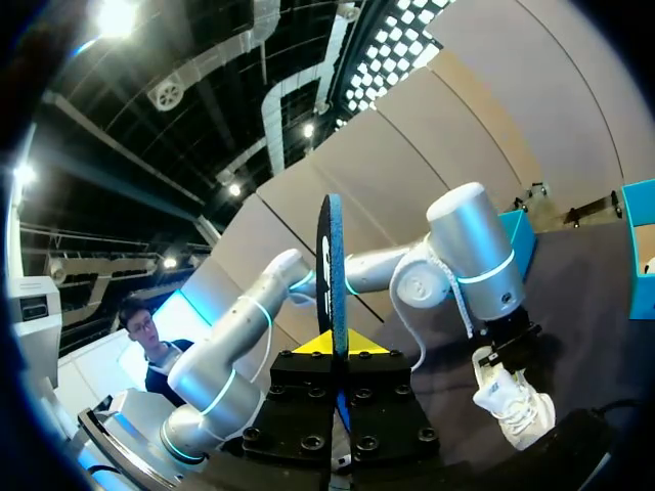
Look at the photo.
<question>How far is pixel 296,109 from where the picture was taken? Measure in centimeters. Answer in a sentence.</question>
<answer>The range from the camera to pixel 296,109 is 515 centimetres.</answer>
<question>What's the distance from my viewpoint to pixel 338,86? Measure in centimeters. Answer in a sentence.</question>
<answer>In camera coordinates, pixel 338,86 has a depth of 465 centimetres.</answer>
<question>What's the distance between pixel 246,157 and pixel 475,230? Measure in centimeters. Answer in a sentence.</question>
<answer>Taking depth into account, pixel 246,157 and pixel 475,230 are 620 centimetres apart.</answer>
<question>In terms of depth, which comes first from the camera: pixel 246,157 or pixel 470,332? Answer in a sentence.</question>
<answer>When pixel 246,157 and pixel 470,332 are compared by distance to the camera, the closer is pixel 470,332.</answer>
